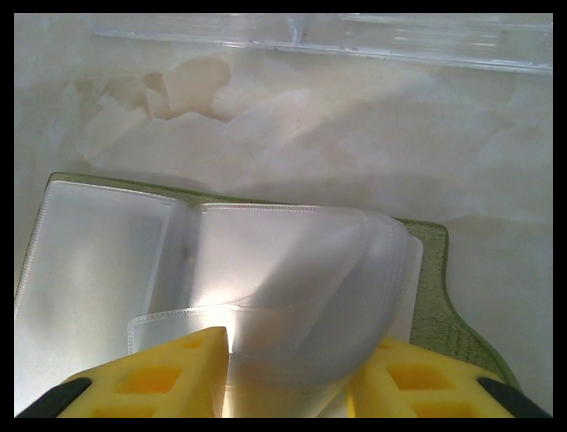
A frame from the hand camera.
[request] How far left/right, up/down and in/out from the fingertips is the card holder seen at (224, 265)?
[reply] 20 mm left, 11 mm up and 23 mm forward
